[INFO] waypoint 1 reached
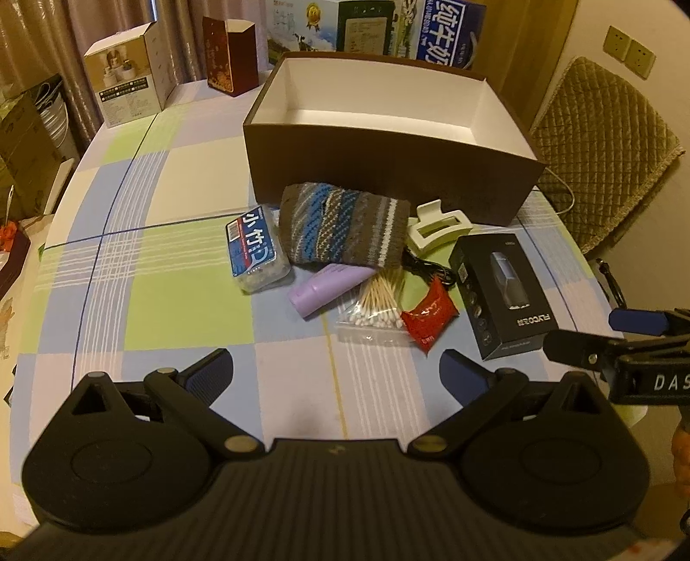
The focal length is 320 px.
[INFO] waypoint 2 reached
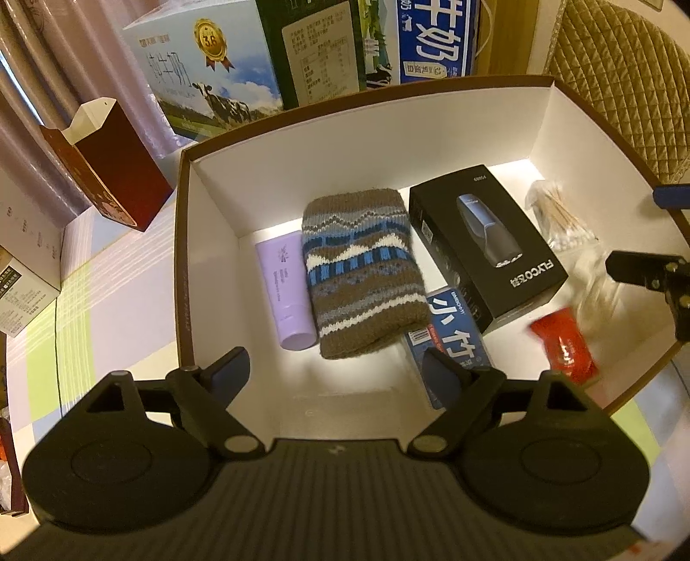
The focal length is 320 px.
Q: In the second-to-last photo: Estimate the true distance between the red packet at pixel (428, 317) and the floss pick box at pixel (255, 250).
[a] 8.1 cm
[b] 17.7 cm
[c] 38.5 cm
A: b
